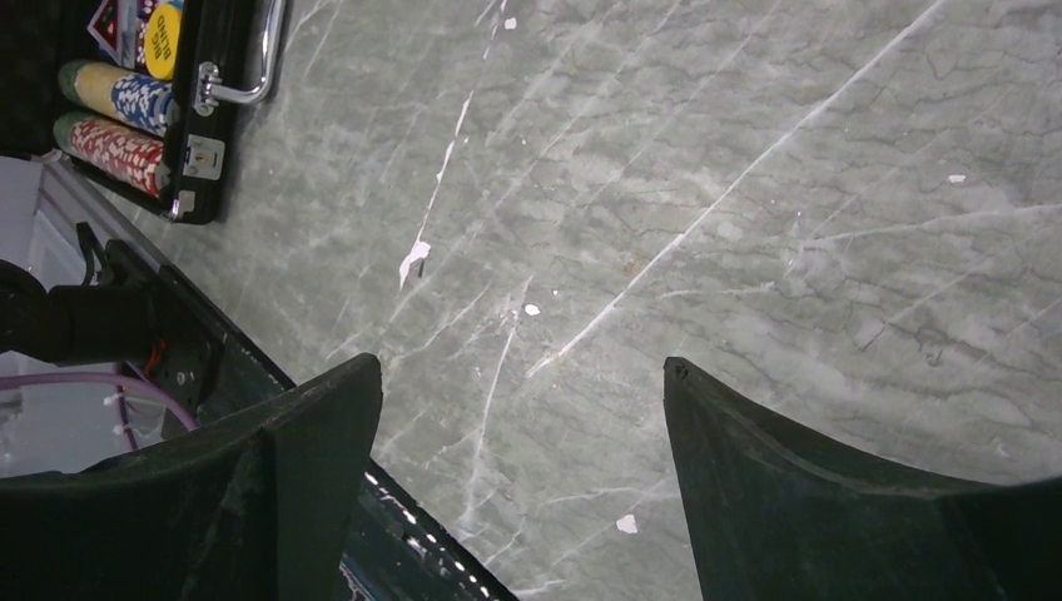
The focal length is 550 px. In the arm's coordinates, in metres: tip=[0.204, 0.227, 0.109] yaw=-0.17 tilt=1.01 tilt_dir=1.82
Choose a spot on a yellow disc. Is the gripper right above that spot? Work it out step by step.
Yellow disc: at (160, 63)
Spot straight below the gripper: (654, 344)
Error right in the picture ≈ -0.340 m
Error up in the picture ≈ 0.185 m
Picture right, in the arm's axes = (cos(yaw), sin(yaw)) = (cos(-0.17), sin(-0.17)) = (0.986, -0.169)
Picture up, in the arm's axes = (-sin(yaw), cos(yaw)) = (0.169, 0.986)
Move = error right × picture right + error up × picture up = -0.340 × (0.986, -0.169) + 0.185 × (0.169, 0.986) = (-0.304, 0.240) m
Target = tip + move = (0.204, 0.227) + (-0.304, 0.240) = (-0.100, 0.467) m
Distance to move = √((-0.304)² + 0.240²) = 0.387 m
Lined up (within 0.02 m)? 0.387 ≥ 0.02, so no
